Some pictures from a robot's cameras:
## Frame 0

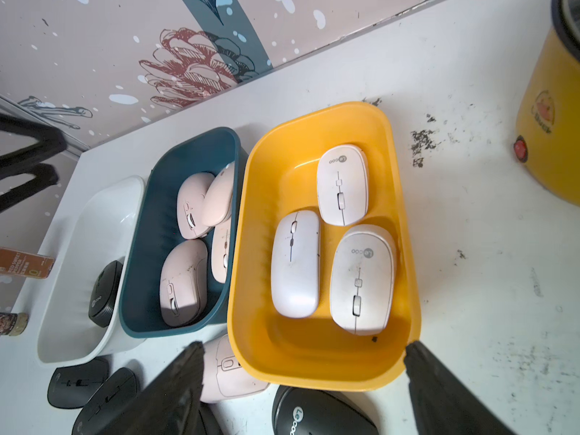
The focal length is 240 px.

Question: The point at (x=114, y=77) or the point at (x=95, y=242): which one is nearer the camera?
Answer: point at (x=95, y=242)

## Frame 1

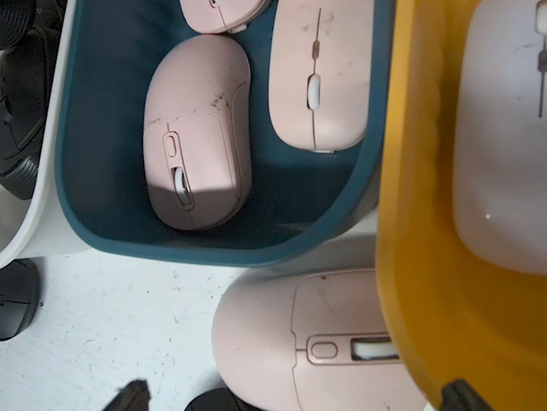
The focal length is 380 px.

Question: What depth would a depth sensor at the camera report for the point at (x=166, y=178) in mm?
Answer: 204

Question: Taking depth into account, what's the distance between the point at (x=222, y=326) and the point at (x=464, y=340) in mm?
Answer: 103

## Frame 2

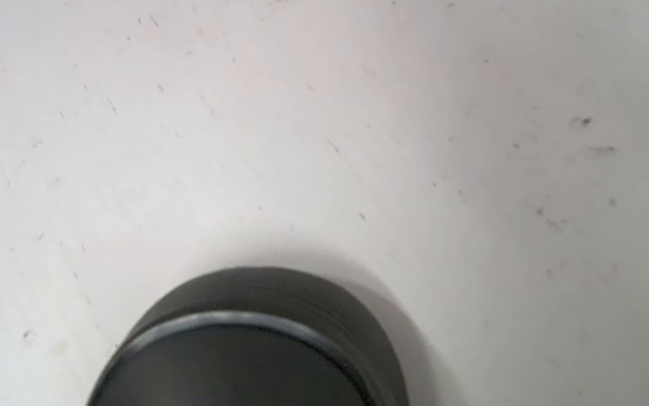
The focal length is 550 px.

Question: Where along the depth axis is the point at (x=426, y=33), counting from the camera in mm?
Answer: 146

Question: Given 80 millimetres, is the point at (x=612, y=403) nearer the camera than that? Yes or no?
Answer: no

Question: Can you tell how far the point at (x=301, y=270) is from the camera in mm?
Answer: 123

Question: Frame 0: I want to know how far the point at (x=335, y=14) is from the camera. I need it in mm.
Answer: 400

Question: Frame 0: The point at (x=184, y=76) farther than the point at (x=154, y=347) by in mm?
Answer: 184

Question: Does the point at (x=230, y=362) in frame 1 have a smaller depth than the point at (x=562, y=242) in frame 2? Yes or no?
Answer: no

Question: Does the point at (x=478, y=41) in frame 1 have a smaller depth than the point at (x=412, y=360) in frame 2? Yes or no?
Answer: no

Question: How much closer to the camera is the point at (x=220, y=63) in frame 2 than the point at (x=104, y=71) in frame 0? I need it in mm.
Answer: 386

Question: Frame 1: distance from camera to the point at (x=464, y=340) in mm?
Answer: 143

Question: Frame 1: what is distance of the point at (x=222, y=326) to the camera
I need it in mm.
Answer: 182

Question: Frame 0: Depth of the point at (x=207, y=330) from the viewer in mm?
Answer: 314

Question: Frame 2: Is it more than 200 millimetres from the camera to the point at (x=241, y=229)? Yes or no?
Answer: no

